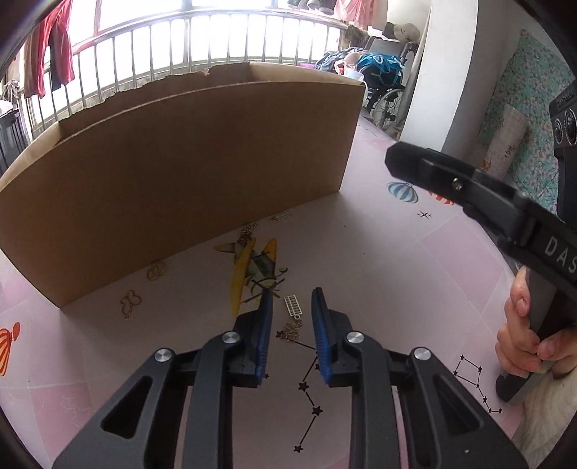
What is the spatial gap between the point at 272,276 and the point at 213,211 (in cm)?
6.2

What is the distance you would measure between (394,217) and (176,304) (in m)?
0.213

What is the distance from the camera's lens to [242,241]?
171mm

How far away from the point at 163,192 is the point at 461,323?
0.243 metres

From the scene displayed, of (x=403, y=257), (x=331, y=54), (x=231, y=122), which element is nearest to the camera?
(x=231, y=122)

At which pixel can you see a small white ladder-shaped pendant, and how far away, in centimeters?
(292, 305), 14.1 centimeters

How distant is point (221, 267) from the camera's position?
0.154m

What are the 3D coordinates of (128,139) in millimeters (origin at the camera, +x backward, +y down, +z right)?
(-79, -51, -78)

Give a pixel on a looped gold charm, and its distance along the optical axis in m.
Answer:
[156,271], 0.145 m

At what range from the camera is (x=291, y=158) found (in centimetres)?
15.5

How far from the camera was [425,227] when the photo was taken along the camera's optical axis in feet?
0.673

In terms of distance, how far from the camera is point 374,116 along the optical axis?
48.51 inches

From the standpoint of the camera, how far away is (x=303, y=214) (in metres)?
0.196

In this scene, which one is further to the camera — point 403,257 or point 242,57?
point 242,57

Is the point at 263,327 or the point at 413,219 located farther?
the point at 413,219

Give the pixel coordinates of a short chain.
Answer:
(249,229)

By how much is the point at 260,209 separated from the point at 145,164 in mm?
100

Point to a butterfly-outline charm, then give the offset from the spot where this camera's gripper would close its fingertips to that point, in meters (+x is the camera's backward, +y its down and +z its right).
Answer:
(130, 303), offset (0.005, 0.009, -0.113)

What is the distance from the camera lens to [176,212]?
13.1cm

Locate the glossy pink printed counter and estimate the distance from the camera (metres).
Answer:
(379, 253), 0.176 metres

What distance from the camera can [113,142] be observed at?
74 mm

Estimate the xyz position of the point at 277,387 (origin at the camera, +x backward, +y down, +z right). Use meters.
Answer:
(-0.106, 0.082, -0.006)
